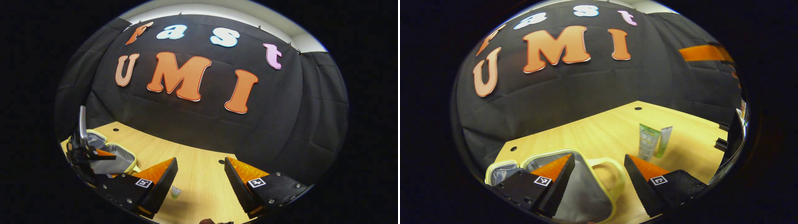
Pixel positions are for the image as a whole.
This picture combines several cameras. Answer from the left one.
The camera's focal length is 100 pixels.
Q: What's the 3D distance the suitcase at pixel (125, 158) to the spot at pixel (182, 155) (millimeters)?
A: 348mm
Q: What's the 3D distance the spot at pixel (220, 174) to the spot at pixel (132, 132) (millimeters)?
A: 709mm
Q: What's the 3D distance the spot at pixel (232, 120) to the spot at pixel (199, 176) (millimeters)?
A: 421mm
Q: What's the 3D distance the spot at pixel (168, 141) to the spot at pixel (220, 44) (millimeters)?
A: 848mm
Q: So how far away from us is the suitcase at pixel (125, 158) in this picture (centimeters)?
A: 34.5cm
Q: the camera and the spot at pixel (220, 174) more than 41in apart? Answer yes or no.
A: no
